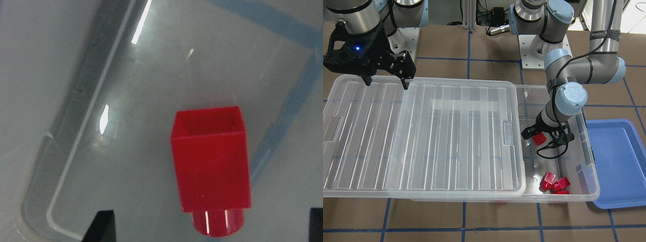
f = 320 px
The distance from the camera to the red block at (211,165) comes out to 0.132 meters.
